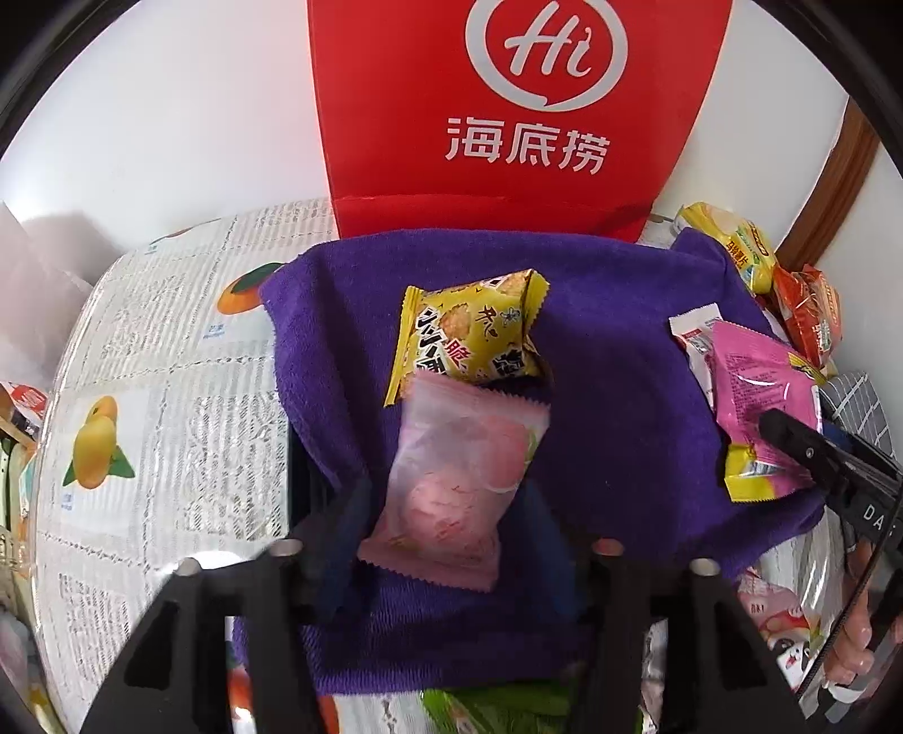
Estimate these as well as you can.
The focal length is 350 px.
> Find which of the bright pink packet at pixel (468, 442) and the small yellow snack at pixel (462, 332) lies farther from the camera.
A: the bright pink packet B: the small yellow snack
B
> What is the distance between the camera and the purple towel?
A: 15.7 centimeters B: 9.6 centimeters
A
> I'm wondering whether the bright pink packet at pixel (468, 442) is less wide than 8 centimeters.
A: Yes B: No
A
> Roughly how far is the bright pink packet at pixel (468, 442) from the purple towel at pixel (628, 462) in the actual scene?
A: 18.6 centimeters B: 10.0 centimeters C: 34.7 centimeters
B
